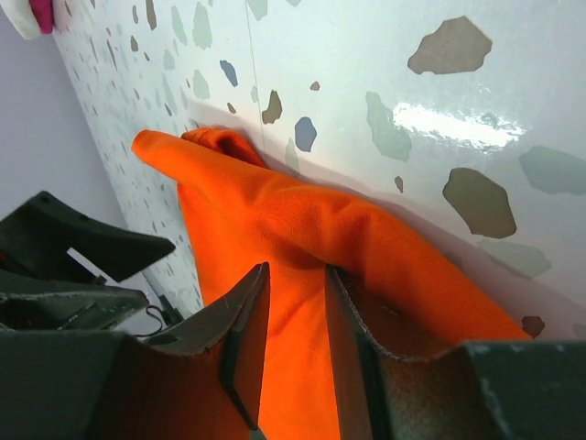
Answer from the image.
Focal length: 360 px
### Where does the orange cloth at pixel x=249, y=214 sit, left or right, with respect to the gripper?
left

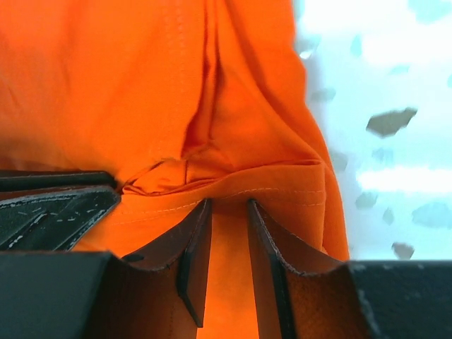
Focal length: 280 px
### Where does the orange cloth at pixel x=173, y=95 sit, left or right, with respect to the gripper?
left

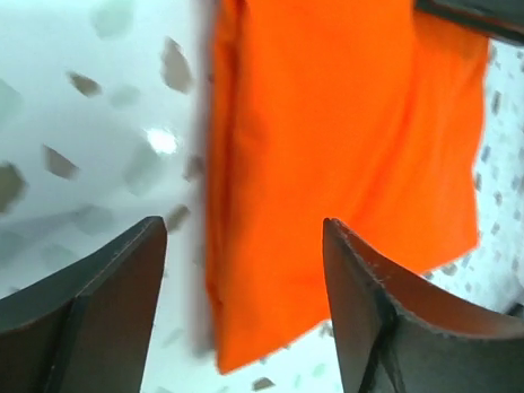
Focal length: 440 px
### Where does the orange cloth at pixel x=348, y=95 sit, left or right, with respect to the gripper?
right

